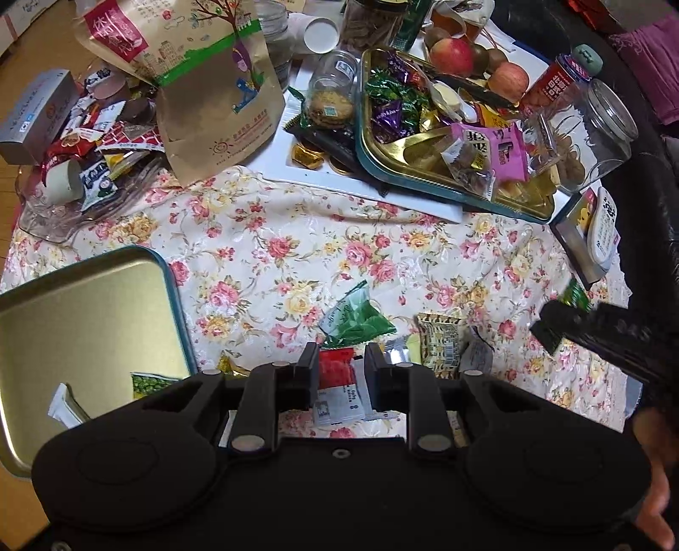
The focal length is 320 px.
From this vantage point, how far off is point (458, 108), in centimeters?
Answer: about 31.9 centimeters
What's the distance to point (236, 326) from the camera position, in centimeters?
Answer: about 28.9 centimeters
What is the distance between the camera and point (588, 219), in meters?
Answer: about 0.389 meters
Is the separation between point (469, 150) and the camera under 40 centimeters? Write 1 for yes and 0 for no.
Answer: 1
